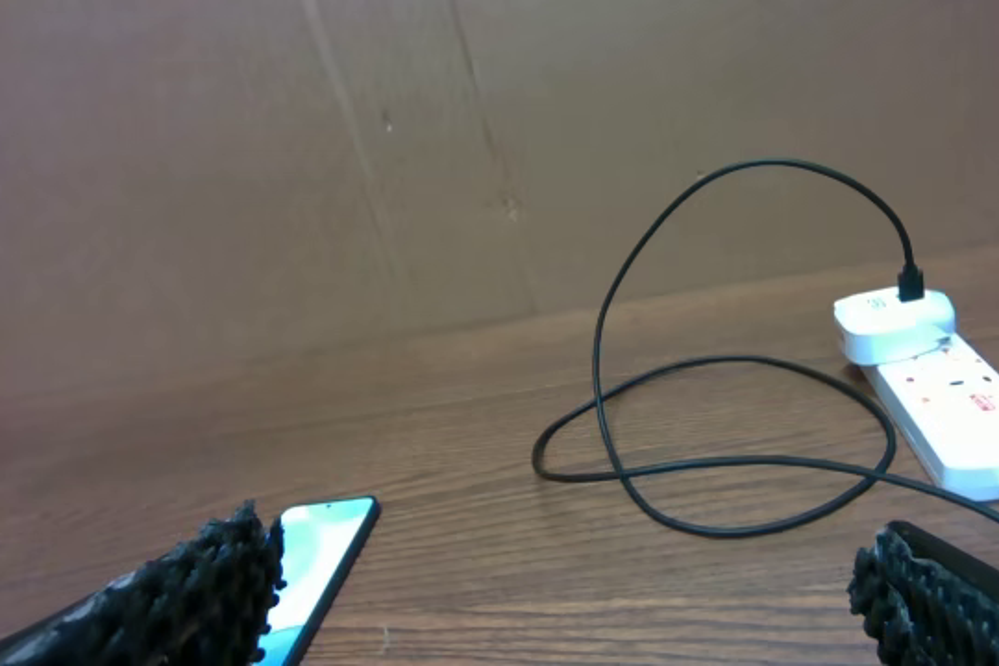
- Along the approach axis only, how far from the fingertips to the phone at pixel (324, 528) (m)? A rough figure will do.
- About 0.23 metres.
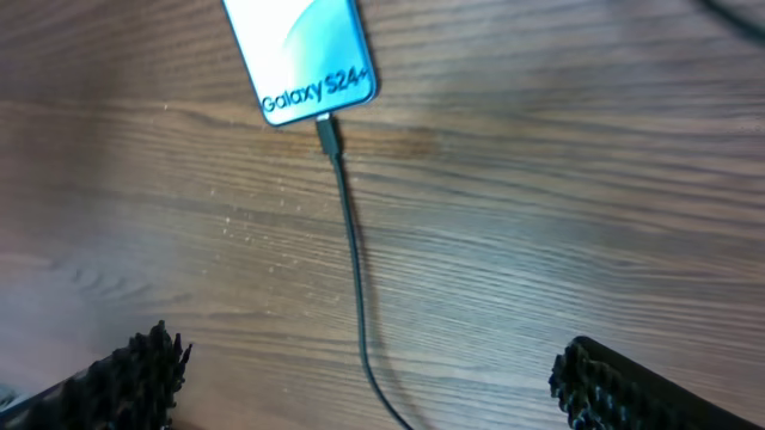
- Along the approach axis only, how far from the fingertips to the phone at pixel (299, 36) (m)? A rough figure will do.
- About 0.15 metres.
